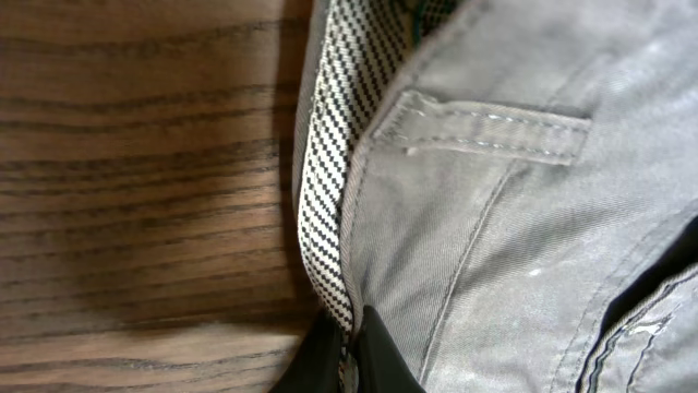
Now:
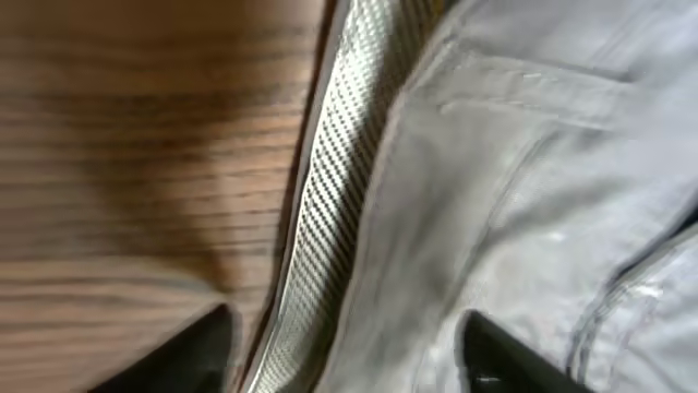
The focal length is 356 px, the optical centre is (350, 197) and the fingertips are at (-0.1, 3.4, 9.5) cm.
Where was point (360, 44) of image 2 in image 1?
[334, 104]
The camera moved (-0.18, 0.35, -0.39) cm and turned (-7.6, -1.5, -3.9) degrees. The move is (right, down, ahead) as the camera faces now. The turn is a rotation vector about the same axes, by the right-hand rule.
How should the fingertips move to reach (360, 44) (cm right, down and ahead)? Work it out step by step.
In image 1: (334, 104)
Lens distortion: small
Corrected for the turn = (334, 104) rotated by (7.6, 1.5, 3.9) degrees = (351, 51)
Disparity in x = 351 - 360 = -9 px, too small to triangulate
Depth by eye: about 8.0 cm
Right of the camera = (x - centre x) * depth / focal length = (360 - 350) * 8.0 / 356 = 0.2 cm
Down from the camera = (y - centre y) * depth / focal length = (44 - 197) * 8.0 / 356 = -3.4 cm
From the fingertips = (right, down, depth) - fingertips = (0.2, -3.4, 8.0) - (-0.1, 3.4, 9.5) = (0.3, -6.8, -1.5) cm
Between the fingers? no
